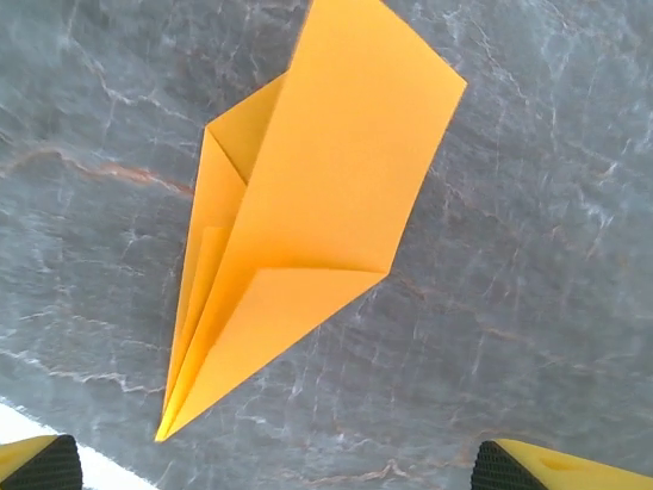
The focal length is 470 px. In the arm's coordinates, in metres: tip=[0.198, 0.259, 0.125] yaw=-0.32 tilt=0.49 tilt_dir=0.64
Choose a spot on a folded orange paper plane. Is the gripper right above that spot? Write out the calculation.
Folded orange paper plane: at (297, 225)
Where the gripper would land: (204, 355)
Error right in the image ≈ 0.036 m
Error up in the image ≈ 0.053 m
Image right, in the arm's axes = (cos(yaw), sin(yaw)) = (cos(-0.32), sin(-0.32)) = (0.949, -0.315)
Image up, in the arm's axes = (-sin(yaw), cos(yaw)) = (0.315, 0.949)
Move = error right × image right + error up × image up = 0.036 × (0.949, -0.315) + 0.053 × (0.315, 0.949) = (0.051, 0.039) m
New position = tip + move = (0.198, 0.259) + (0.051, 0.039) = (0.249, 0.298) m
Length of the move = √(0.051² + 0.039²) = 0.064 m
Lined up (within 0.02 m)? 0.064 ≥ 0.02, so no
